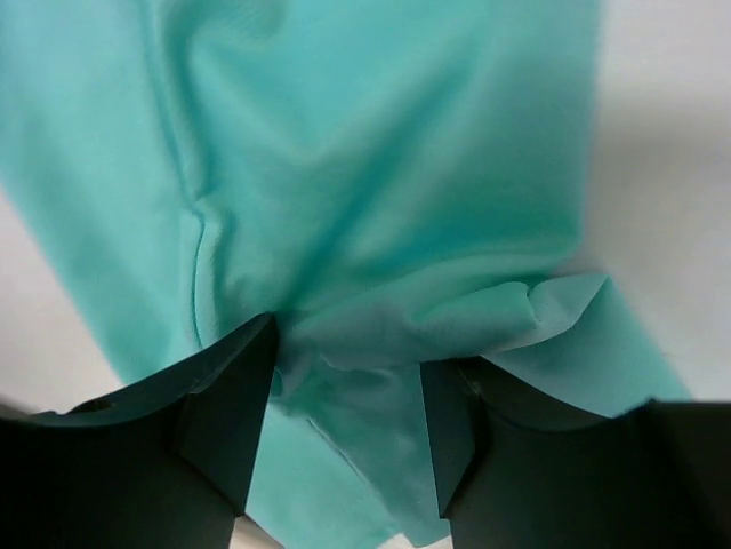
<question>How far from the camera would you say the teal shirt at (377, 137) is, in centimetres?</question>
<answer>12.4</answer>
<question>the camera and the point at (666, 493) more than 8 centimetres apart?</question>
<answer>no</answer>
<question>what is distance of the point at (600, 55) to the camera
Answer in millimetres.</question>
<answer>103</answer>
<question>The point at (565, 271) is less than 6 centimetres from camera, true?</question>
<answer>no</answer>
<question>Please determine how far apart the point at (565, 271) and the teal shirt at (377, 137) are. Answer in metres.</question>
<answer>0.067</answer>
